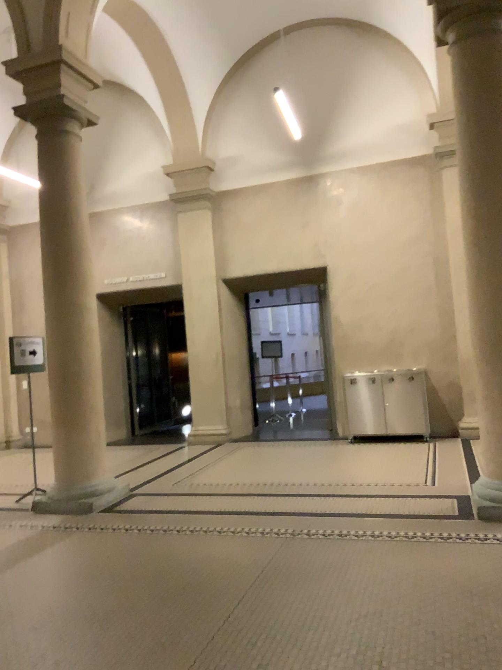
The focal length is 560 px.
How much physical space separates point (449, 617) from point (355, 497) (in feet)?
6.79

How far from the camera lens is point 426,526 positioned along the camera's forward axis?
169 inches

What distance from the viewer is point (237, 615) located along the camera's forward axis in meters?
3.10

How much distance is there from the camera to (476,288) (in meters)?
4.76

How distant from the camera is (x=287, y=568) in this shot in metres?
3.68

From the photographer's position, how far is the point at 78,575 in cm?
385

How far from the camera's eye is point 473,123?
4629 mm

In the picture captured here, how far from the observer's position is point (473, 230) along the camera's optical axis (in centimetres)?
467

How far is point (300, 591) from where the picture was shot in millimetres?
3320

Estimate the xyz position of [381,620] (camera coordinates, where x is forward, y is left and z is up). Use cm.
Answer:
(292, -69, -153)

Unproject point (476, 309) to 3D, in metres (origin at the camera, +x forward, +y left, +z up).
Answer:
(4.81, -1.94, 0.16)

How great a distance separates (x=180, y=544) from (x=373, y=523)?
1.53 meters

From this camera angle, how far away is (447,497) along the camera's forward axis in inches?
189

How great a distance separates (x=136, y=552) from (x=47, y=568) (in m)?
0.63

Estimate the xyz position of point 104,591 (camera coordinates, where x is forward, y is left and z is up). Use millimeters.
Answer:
(3561, 925, -1677)
